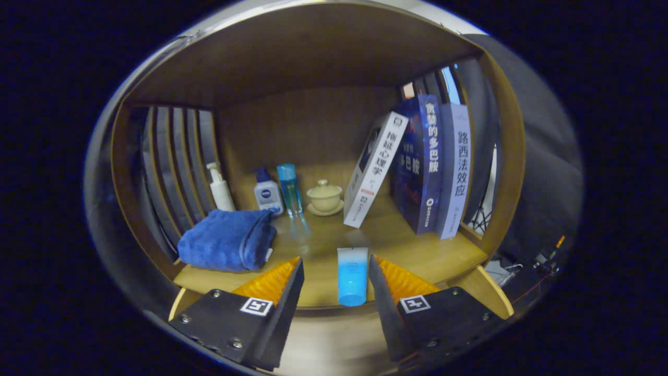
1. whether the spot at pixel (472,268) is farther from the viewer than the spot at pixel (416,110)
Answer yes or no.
No
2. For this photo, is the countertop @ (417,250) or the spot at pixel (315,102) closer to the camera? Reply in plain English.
In the comparison between the countertop @ (417,250) and the spot at pixel (315,102), the closer to the camera is the countertop @ (417,250).
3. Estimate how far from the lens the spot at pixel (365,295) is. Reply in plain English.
The estimated depth of the spot at pixel (365,295) from the camera is 14.6 cm.
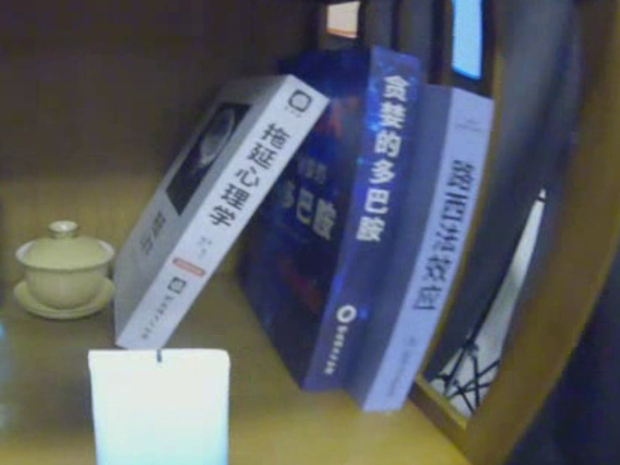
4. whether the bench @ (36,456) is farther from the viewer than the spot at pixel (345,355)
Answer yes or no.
No
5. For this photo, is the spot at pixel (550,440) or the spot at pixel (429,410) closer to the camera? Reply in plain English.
In the comparison between the spot at pixel (550,440) and the spot at pixel (429,410), the closer to the camera is the spot at pixel (429,410).
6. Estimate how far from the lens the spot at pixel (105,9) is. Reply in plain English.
The estimated depth of the spot at pixel (105,9) from the camera is 39.6 cm.
